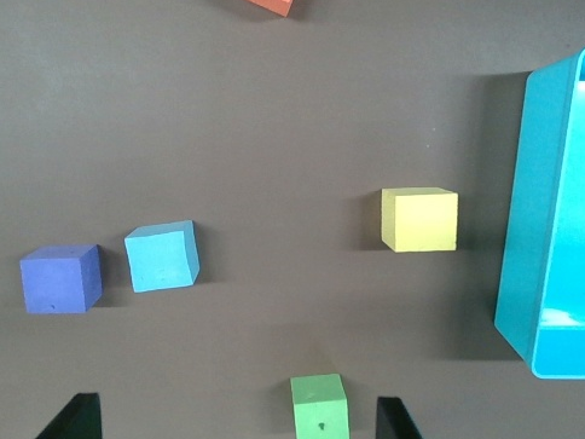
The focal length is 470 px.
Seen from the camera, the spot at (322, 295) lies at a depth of 55.5 centimeters.
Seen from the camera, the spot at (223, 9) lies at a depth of 49.3 centimeters.
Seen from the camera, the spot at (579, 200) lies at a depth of 55.0 centimeters.
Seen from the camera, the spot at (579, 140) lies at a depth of 53.8 centimeters.
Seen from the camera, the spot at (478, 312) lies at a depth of 57.1 centimeters.
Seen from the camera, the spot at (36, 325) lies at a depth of 53.9 centimeters.
